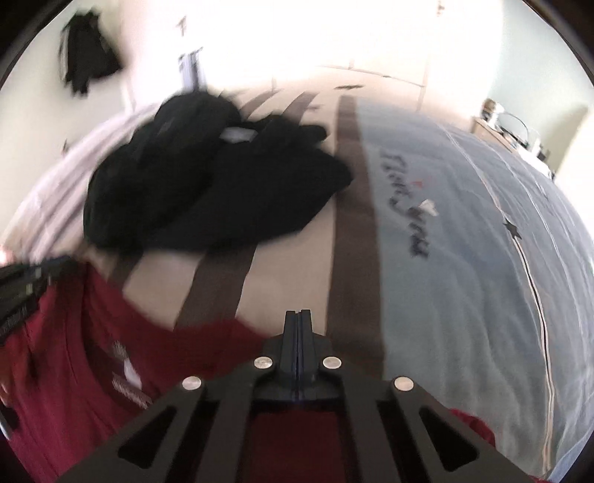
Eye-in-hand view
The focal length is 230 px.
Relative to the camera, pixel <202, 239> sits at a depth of 6.9 inches.
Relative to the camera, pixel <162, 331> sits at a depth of 5.3 inches.
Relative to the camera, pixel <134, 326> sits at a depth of 5.2 inches.
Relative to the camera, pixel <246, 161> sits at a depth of 7.1 inches.
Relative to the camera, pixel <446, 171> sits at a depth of 11.2 inches.
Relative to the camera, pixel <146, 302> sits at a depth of 5.8 inches.
